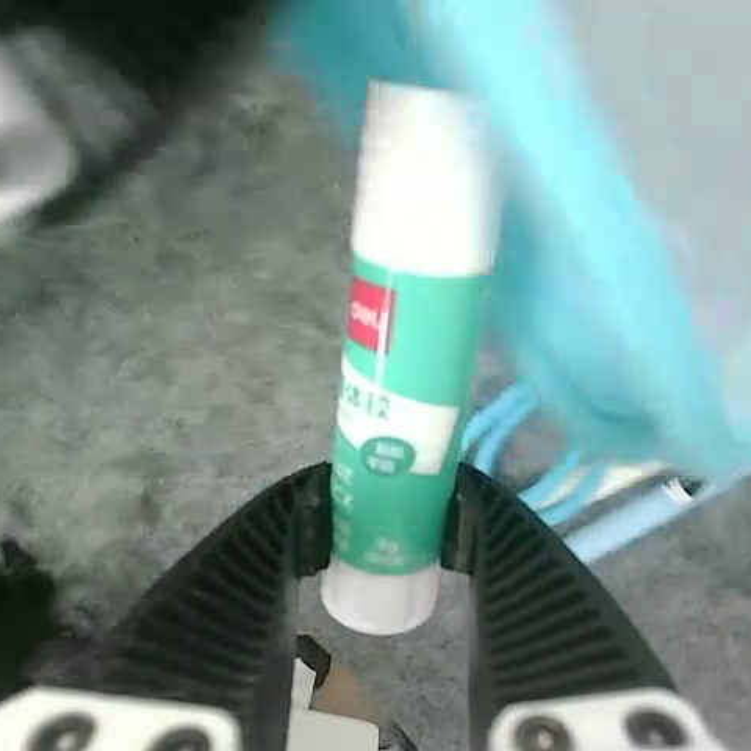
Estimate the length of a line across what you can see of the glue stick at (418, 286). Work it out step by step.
Real size ≈ 9.8 cm
Endpoints: (385, 634), (438, 90)
Apparent size = √((438 − 385)² + (634 − 90)²) = 547 px
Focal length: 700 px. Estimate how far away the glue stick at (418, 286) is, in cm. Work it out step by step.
Depth = focal length × real size / apparent size = 700 × 9.8 / 547 = 12.5 cm
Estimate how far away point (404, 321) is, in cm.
11.3
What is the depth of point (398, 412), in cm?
11.5
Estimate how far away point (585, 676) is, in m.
0.085
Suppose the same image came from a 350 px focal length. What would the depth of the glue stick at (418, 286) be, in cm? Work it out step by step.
Depth = focal length × real size / apparent size = 350 × 9.8 / 547 = 6.3 cm
